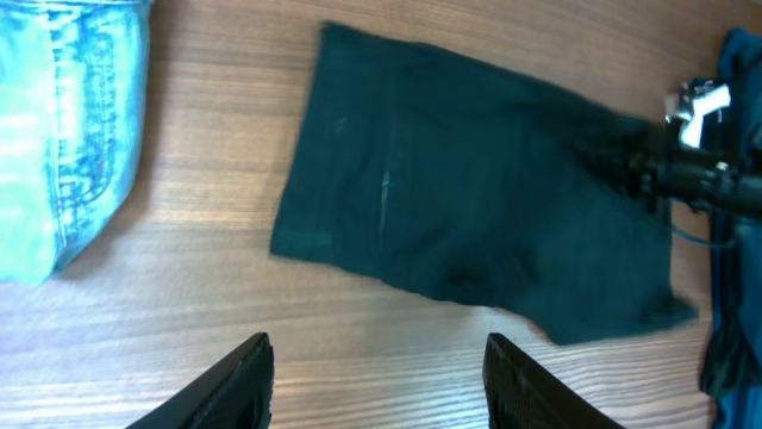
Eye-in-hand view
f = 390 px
For the cloth at pixel (73,42) to be centred across the width of the image, it must move to the right.
To get the black garment at pixel (445,200) to the position of the cloth at pixel (73,42), move it in camera terms 27.7 cm left, 10.2 cm up and 14.9 cm back.
